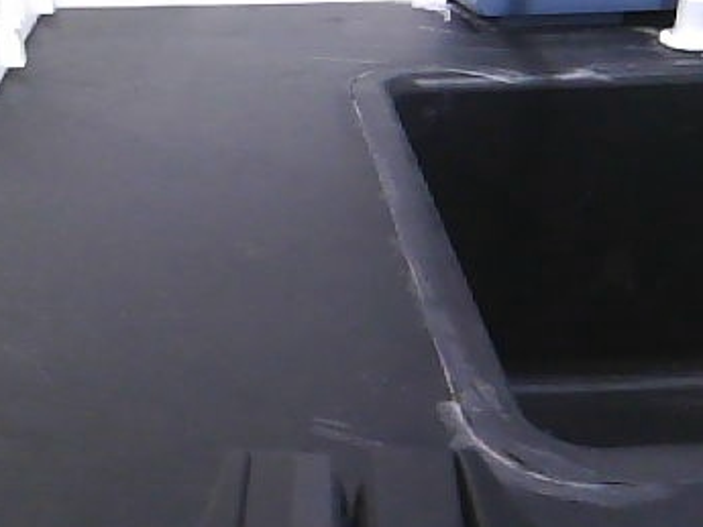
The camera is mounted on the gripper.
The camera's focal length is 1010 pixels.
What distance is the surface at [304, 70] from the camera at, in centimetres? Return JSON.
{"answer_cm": 66.2}
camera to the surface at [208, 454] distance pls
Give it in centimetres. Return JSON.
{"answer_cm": 33.7}
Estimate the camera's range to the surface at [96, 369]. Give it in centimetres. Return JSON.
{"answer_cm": 37.8}
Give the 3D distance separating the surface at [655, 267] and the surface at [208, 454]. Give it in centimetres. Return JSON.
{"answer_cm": 51.4}
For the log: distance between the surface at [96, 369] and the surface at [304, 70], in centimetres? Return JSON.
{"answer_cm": 33.7}
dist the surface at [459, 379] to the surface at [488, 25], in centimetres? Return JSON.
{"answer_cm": 44.7}
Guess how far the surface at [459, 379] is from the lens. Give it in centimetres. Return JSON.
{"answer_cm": 37.0}
